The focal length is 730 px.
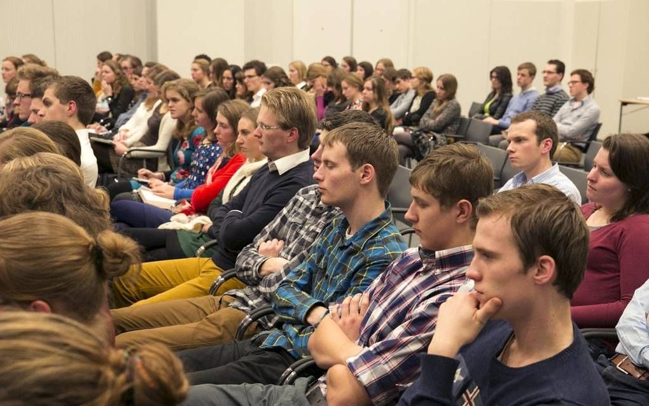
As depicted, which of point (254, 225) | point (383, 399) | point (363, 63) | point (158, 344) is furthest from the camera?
point (363, 63)

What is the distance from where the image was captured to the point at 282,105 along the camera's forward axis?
3582mm

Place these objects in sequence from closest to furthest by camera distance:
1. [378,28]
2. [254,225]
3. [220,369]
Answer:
[220,369], [254,225], [378,28]

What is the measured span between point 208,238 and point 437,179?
2.11 metres

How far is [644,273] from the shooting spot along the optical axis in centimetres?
253

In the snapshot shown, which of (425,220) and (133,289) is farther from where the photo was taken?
(133,289)

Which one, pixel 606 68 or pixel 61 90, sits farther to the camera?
pixel 606 68

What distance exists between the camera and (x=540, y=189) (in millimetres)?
1700

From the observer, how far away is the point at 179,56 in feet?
41.1

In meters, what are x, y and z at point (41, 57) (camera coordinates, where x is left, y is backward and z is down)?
(4.81, -12.38, -2.47)

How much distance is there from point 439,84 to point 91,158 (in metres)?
5.31

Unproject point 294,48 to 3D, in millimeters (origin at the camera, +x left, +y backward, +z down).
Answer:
(538, -13242, -2805)

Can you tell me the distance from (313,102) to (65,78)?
6.50 feet

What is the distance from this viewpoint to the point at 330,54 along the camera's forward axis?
1323 cm

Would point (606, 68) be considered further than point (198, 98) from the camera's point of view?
Yes

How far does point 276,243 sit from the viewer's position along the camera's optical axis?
3131 millimetres

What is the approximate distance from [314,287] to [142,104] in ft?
19.5

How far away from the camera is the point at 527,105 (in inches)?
354

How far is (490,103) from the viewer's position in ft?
31.6

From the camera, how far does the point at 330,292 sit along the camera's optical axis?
2.53 metres

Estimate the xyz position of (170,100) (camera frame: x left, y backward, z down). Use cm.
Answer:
(127, -600, -85)

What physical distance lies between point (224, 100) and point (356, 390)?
3.50 metres

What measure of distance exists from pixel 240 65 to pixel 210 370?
10.8 meters
